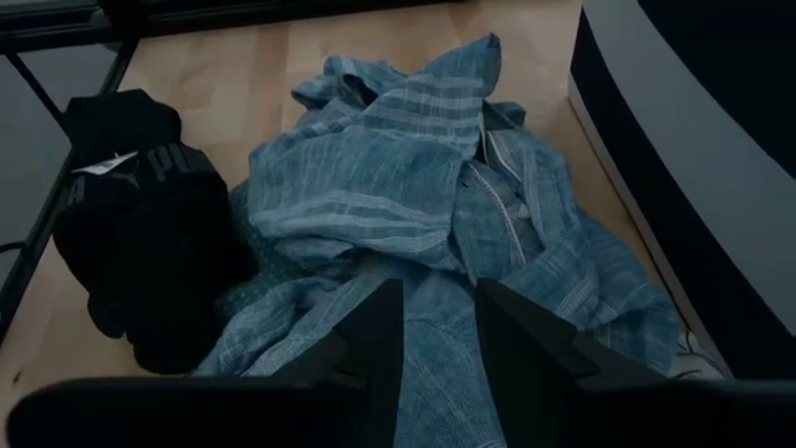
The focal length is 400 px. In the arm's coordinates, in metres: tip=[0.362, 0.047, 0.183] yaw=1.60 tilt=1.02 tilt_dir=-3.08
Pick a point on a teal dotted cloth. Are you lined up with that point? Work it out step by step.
Teal dotted cloth: pixel (277, 269)
Where the gripper would land, going straight down: (435, 362)
Error right in the image ≈ -0.108 m
Error up in the image ≈ 0.101 m
Image right, in the arm's axes = (cos(yaw), sin(yaw)) = (cos(1.60), sin(1.60)) = (-0.029, 1.000)
Image up, in the arm's axes = (-sin(yaw), cos(yaw)) = (-1.000, -0.029)
Move = error right × image right + error up × image up = -0.108 × (-0.029, 1.000) + 0.101 × (-1.000, -0.029) = (-0.098, -0.111) m
Goal = tip + move = (0.362, 0.047) + (-0.098, -0.111) = (0.264, -0.064) m
Distance to move = √((-0.098)² + (-0.111)²) = 0.148 m
Lined up (within 0.02 m)? 0.148 ≥ 0.02, so no
